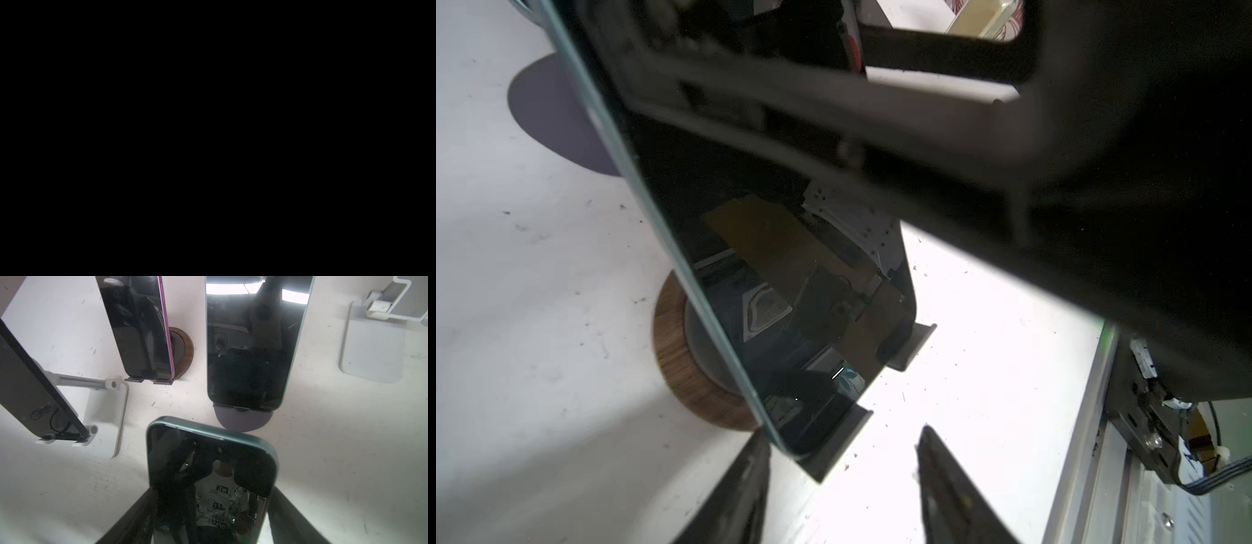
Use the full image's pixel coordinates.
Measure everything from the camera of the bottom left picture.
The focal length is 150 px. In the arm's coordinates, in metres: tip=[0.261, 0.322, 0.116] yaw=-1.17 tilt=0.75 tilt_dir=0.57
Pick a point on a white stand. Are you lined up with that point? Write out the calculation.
White stand: at (104, 419)
Where the gripper would land if lowered straight down: (213, 494)
Error right in the picture ≈ -0.185 m
Error up in the picture ≈ 0.069 m
Picture right, in the arm's axes = (cos(yaw), sin(yaw)) = (cos(-1.17), sin(-1.17)) = (0.390, -0.921)
Picture up, in the arm's axes = (-sin(yaw), cos(yaw)) = (0.921, 0.390)
Move = error right × picture right + error up × picture up = -0.185 × (0.390, -0.921) + 0.069 × (0.921, 0.390) = (-0.009, 0.197) m
Target = tip + move = (0.261, 0.322) + (-0.009, 0.197) = (0.252, 0.519) m
Length of the move = √((-0.009)² + 0.197²) = 0.197 m
Lined up (within 0.02 m)? 0.197 ≥ 0.02, so no
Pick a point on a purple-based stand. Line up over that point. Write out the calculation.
Purple-based stand: at (243, 419)
Where the gripper would land if lowered straight down: (213, 494)
Error right in the picture ≈ 0.026 m
Error up in the picture ≈ 0.066 m
Picture right, in the arm's axes = (cos(yaw), sin(yaw)) = (cos(-1.17), sin(-1.17)) = (0.390, -0.921)
Picture up, in the arm's axes = (-sin(yaw), cos(yaw)) = (0.921, 0.390)
Move = error right × picture right + error up × picture up = 0.026 × (0.390, -0.921) + 0.066 × (0.921, 0.390) = (0.071, 0.002) m
Target = tip + move = (0.261, 0.322) + (0.071, 0.002) = (0.332, 0.324) m
Length of the move = √(0.071² + 0.002²) = 0.071 m
Already lined up (within 0.02 m)? 0.071 ≥ 0.02, so no
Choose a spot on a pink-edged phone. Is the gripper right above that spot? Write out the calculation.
Pink-edged phone: at (141, 330)
Where the gripper would land if lowered straight down: (213, 494)
Error right in the picture ≈ -0.090 m
Error up in the picture ≈ 0.151 m
Picture right, in the arm's axes = (cos(yaw), sin(yaw)) = (cos(-1.17), sin(-1.17)) = (0.390, -0.921)
Picture up, in the arm's axes = (-sin(yaw), cos(yaw)) = (0.921, 0.390)
Move = error right × picture right + error up × picture up = -0.090 × (0.390, -0.921) + 0.151 × (0.921, 0.390) = (0.104, 0.142) m
Target = tip + move = (0.261, 0.322) + (0.104, 0.142) = (0.365, 0.464) m
Length of the move = √(0.104² + 0.142²) = 0.176 m
Lined up (within 0.02 m)? 0.176 ≥ 0.02, so no
